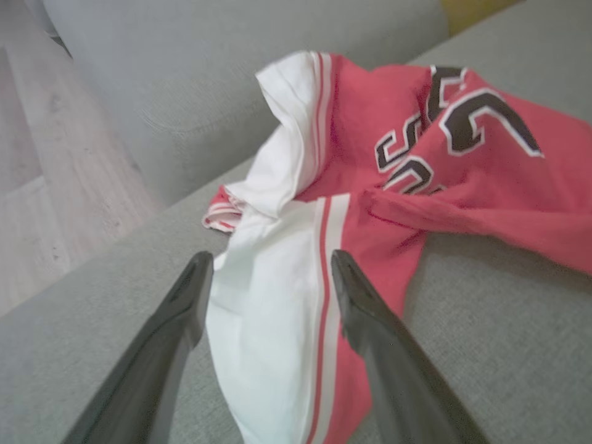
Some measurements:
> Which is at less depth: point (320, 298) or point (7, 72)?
Point (320, 298).
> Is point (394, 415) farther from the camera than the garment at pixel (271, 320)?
No.
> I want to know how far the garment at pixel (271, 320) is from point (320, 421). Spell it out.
Five centimetres.
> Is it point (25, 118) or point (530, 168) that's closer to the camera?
Point (530, 168).
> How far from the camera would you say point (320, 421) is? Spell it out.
Thirteen centimetres.
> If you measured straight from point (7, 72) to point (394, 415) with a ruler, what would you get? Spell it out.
One hundred eighty-five centimetres.
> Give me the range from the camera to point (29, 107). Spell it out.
One hundred two centimetres.
